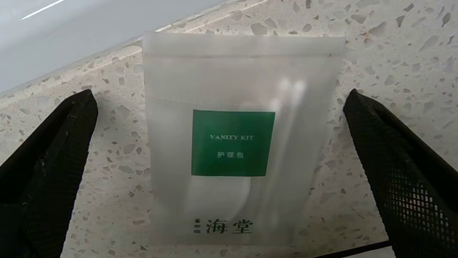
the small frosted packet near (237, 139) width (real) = 6.7 cm
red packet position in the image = No red packet in this image
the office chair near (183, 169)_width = No office chair in view
